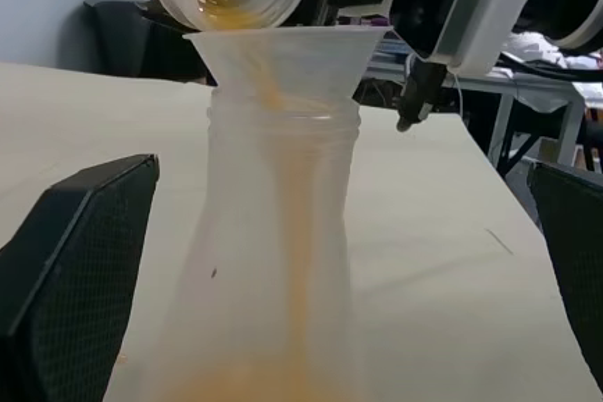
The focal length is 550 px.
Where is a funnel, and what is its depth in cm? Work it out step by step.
Pixel: (288, 67)
Endpoints: (286, 28), (290, 106)
Size in pixels = sqrt((290 - 286)^2 + (106 - 28)^2) = 78 px
True size ≈ 1.9 cm
Distance from the camera = focal length * true size / size in pixels = 550 * 1.9 / 78 = 13.4 cm
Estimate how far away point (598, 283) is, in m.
0.077
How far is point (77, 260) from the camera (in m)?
0.067
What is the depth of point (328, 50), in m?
0.131
